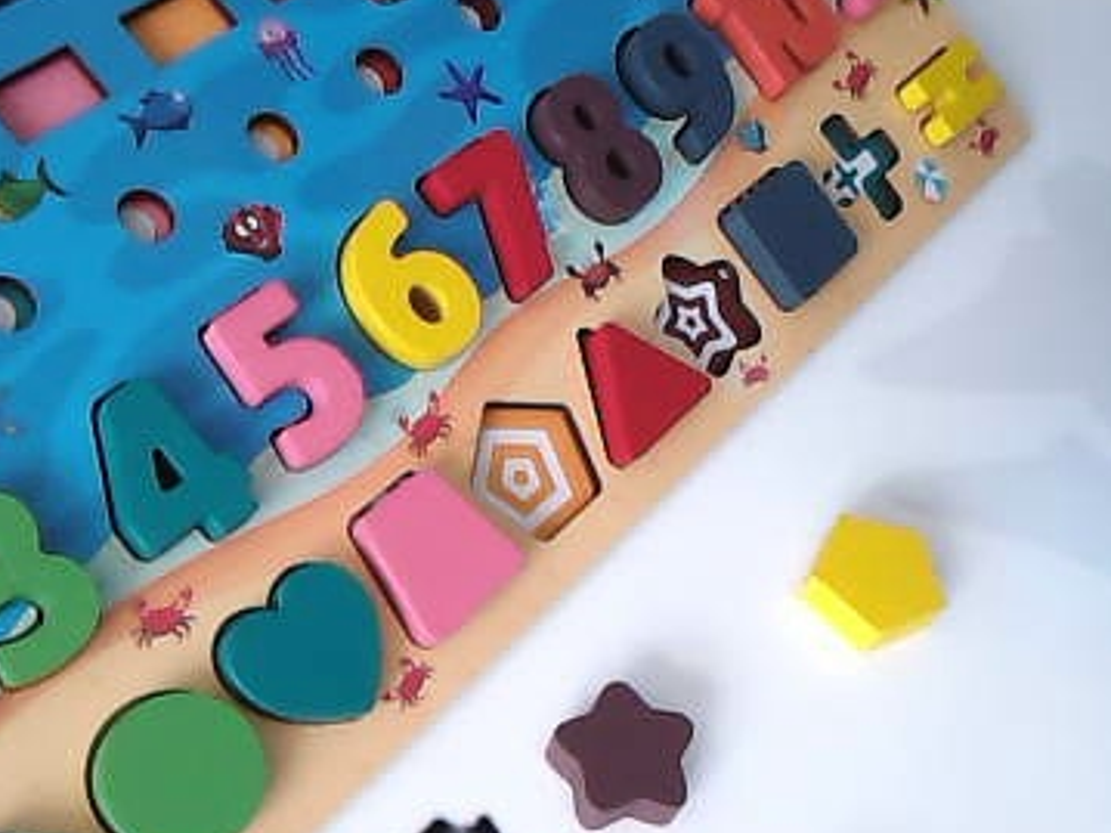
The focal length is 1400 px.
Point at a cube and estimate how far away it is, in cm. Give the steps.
Location: (790, 230)
Edges: (753, 183), (825, 280)
Apparent size = √((825 − 753)² + (280 − 183)²) = 121 px
True size ≈ 3.4 cm
Distance from the camera = focal length × true size ÷ apparent size = 1400 × 3.4 ÷ 121 = 39.3 cm
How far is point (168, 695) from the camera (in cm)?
29.8
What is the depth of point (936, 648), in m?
0.37
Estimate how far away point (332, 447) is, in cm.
32.5
